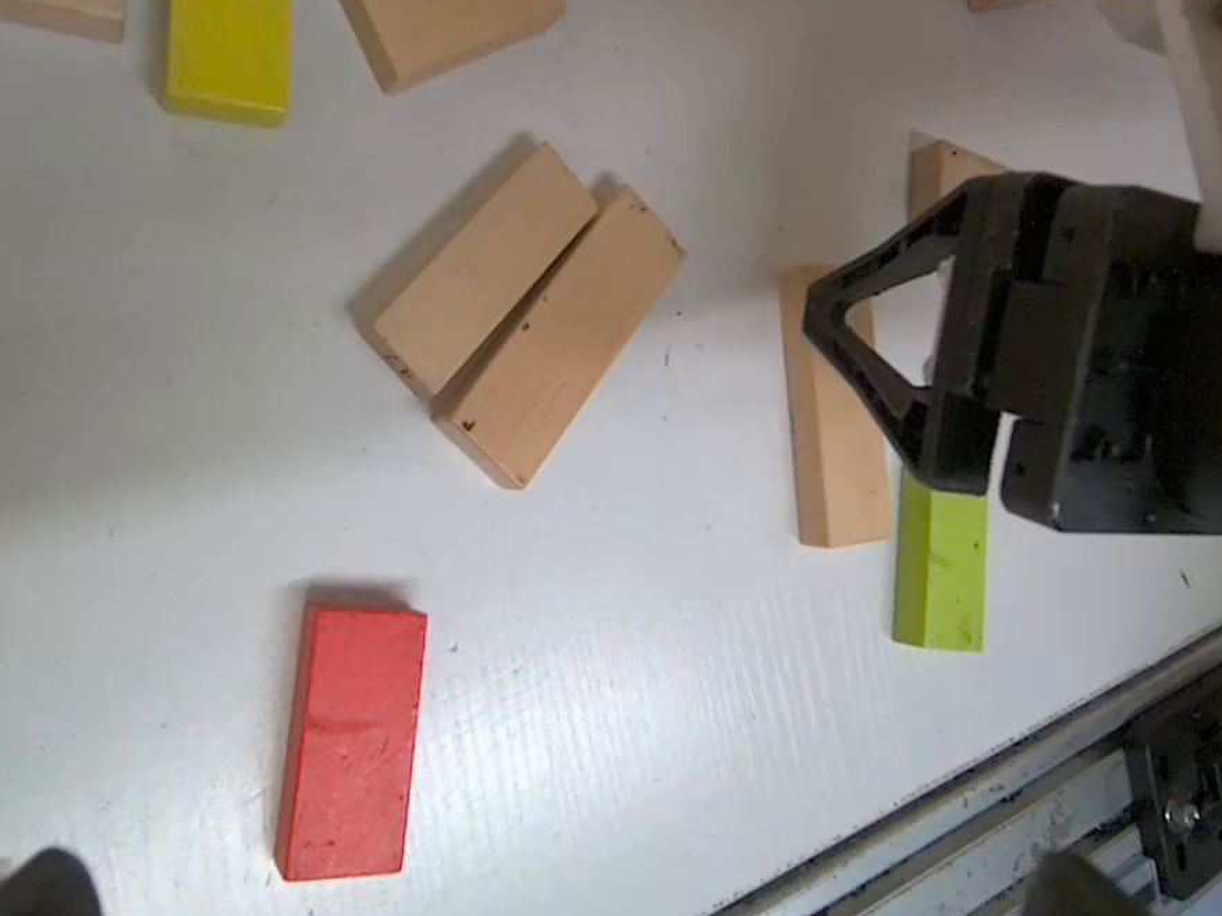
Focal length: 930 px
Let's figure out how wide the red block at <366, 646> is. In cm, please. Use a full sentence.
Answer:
For the red block at <366, 646>, the width is 3.0 cm.
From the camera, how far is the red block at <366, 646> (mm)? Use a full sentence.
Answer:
The red block at <366, 646> is at a depth of 232 mm.
